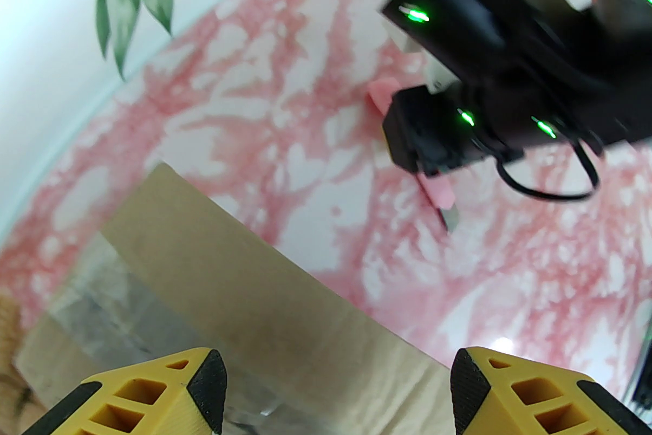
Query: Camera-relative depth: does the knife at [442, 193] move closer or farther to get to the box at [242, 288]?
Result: Closer
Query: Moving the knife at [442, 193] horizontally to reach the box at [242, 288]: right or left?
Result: Left
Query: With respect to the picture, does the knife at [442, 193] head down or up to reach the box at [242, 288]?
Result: Down
